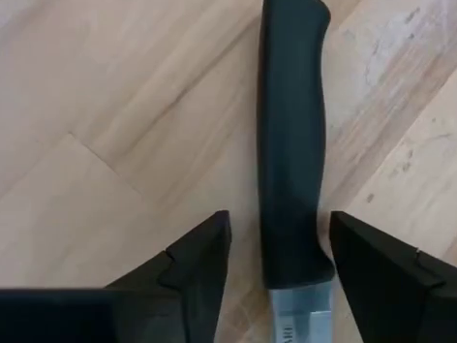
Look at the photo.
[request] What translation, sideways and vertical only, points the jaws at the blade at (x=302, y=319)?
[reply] right 6 mm and down 20 mm
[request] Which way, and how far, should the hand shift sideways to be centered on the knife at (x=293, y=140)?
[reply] right 3 mm
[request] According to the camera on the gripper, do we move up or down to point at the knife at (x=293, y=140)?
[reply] up
